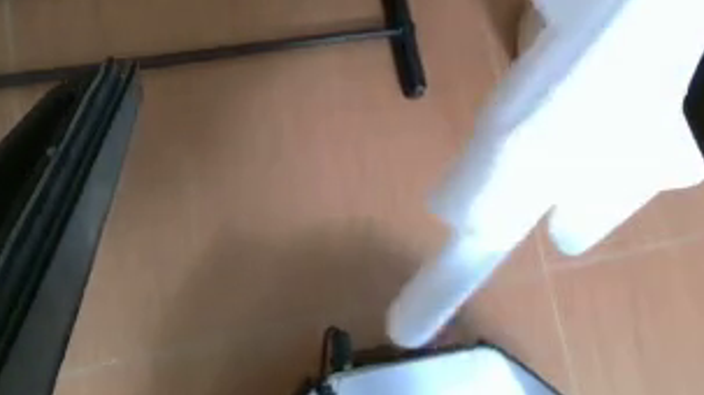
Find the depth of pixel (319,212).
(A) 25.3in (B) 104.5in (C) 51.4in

C

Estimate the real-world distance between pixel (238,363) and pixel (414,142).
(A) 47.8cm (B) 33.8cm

A

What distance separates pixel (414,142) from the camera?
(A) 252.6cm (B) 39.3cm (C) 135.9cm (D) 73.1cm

C

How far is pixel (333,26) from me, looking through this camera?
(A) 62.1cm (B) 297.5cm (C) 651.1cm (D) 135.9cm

D

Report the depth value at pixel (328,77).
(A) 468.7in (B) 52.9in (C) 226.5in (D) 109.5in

B

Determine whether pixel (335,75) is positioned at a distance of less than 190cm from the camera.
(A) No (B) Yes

B

